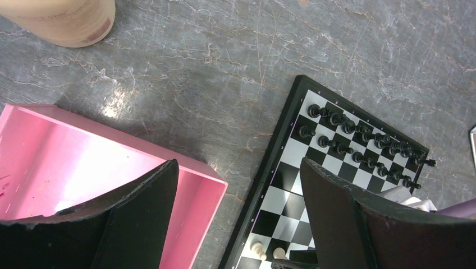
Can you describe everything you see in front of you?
I'm looking down at a mottled grey surface with a pink, open-topped box on the left and a black-and-white chessboard on the right. Dark chess pieces are lined up towards the far end of the board, and a few pale pieces are at the near end, partly hidden by one of my fingers. A round, cream or tan object is cut off at the top left, and there is something purple at the right edge.
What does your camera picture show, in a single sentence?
It shows a chessboard with pieces on it next to a pink open box on a grey surface, with my two dark gripper fingers in the foreground.
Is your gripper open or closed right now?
My gripper is open.
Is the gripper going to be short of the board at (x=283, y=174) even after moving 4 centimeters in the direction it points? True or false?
True.
